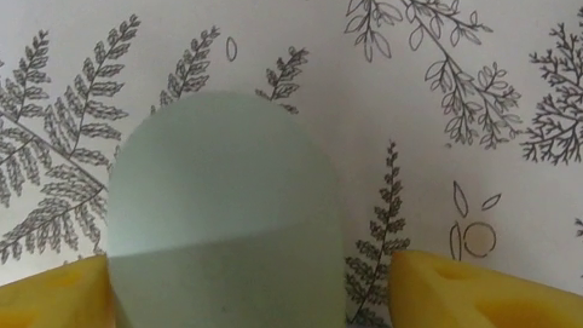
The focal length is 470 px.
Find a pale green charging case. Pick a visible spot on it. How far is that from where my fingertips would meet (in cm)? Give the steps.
Where the fingertips would meet: at (258, 275), depth: about 9.3 cm
Pale green charging case: at (226, 229), depth: about 7.9 cm
Ahead = object depth - fingertip depth = 7.9 - 9.3 = -1.4 cm
Right of the fingertips: about -0.6 cm
Down from the fingertips: about -1.3 cm
Distance = sqrt(ahead^2 + right^2 + down^2) = sqrt((-1.4)^2 + (-0.6)^2 + (-1.3)^2) = 2.0 cm
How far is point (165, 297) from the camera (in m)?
0.079
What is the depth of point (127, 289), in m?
0.081
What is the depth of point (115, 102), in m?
0.106
